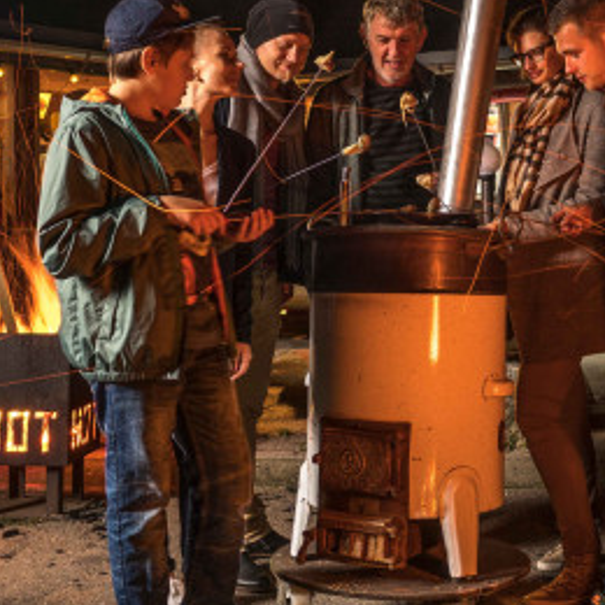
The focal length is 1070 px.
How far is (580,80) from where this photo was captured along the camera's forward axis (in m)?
4.38

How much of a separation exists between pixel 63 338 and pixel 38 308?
9.22ft

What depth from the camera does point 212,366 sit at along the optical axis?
383cm

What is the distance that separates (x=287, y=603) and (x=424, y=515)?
816mm

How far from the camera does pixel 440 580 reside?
3791 mm

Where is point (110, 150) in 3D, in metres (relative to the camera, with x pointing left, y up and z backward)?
(0.61, 0.49, -3.49)

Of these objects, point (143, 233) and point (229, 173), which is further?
point (229, 173)

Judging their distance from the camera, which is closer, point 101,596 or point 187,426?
point 187,426

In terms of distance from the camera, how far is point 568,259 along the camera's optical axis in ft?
13.7

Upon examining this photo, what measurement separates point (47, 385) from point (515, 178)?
9.20ft

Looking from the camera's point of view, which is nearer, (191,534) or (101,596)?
(191,534)

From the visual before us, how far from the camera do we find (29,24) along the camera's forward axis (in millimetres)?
14239

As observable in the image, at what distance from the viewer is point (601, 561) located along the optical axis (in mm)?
4880

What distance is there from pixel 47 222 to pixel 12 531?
2.93 m

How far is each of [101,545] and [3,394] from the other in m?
1.03

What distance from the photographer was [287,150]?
15.7 ft

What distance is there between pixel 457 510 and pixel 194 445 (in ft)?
3.07

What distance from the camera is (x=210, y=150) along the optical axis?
443 cm

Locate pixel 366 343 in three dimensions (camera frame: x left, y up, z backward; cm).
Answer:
(-23, -14, -379)

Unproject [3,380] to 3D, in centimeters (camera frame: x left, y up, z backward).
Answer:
(156, -39, -602)

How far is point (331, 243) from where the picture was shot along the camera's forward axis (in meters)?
3.84
